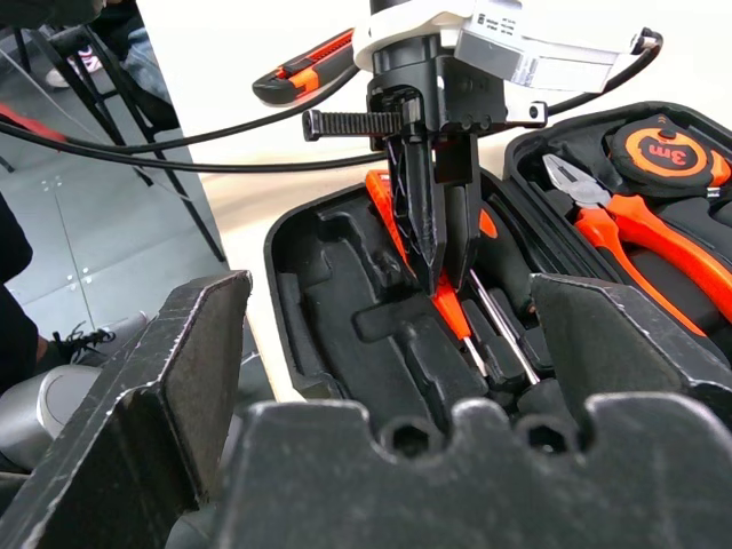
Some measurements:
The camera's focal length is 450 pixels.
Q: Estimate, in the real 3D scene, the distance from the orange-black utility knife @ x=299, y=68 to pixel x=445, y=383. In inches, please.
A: 11.1 inches.
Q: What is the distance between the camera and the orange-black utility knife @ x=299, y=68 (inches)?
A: 14.2 inches.
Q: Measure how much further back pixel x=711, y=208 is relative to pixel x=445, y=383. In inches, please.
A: 2.1 inches.
